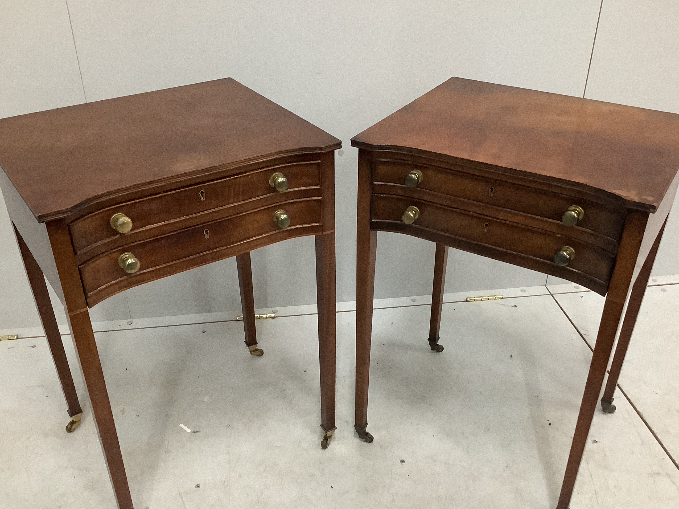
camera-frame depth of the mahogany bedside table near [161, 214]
1.37m

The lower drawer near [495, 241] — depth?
1.46m

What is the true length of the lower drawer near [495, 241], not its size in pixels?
0.39m

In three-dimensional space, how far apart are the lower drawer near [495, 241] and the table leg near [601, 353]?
0.24m

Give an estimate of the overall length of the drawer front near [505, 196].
0.40m

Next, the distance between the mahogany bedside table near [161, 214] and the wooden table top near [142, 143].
0.14m

